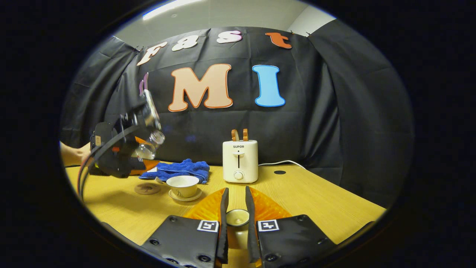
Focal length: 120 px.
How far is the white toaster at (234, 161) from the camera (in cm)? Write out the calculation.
Real span ≈ 12.4 cm
Edges: (222, 161), (257, 161)
Span in pixels = 257 − 222 = 35 px
Depth = focal length × real span / span in pixels = 120 × 12.4 / 35 = 42.5 cm
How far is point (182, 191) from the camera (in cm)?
23.9
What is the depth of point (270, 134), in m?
0.61
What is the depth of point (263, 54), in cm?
58.9
